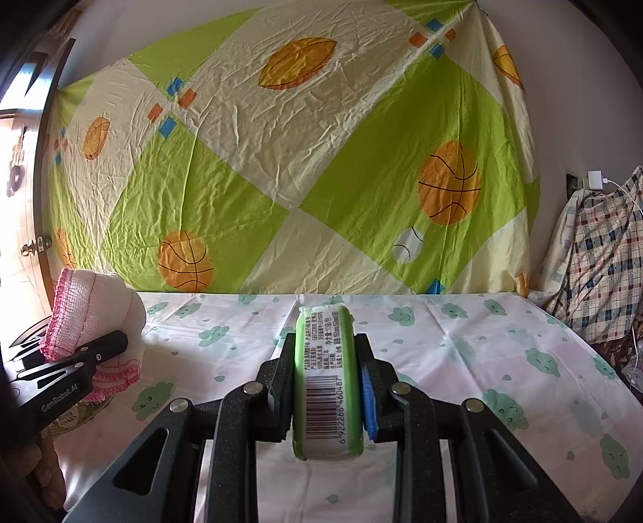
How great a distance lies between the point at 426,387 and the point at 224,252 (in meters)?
0.418

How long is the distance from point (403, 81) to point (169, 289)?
0.661m

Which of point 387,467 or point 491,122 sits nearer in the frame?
point 387,467

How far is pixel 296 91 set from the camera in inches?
13.62

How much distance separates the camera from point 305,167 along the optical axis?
0.394m

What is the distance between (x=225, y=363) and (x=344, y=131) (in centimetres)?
40.1

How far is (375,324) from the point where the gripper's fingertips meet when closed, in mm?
252

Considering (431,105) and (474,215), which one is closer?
(431,105)

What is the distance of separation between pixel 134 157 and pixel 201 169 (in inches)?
8.04

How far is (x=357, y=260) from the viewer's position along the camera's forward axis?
1.532 ft

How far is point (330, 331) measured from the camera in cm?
10.3

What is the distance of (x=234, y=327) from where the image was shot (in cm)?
37.1

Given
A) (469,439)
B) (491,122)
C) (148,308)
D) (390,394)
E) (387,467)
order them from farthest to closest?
(148,308), (491,122), (387,467), (390,394), (469,439)

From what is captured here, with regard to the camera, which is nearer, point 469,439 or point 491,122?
point 469,439

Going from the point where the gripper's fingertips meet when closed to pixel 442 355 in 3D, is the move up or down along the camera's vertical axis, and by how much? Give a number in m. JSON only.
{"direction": "down", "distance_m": 0.062}

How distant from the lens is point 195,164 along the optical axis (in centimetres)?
39.2

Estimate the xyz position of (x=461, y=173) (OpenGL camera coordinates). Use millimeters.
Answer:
(259, 194, -384)

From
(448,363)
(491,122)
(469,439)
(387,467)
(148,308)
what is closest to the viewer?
(469,439)

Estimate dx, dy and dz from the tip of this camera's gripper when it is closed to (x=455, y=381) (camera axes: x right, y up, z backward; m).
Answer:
(0.144, -0.078, -0.098)

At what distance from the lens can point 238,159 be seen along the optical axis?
15.31 inches

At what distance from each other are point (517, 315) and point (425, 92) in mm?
439

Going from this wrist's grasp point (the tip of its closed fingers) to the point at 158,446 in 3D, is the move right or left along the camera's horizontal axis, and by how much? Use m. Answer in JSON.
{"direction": "left", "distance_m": 0.049}

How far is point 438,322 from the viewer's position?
14.04 inches

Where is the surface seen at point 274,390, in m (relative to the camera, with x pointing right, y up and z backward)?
(-0.017, -0.038, -0.075)

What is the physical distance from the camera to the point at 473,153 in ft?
1.200

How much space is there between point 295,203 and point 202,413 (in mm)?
398

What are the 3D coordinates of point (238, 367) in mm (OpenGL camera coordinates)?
(-105, -110, -277)
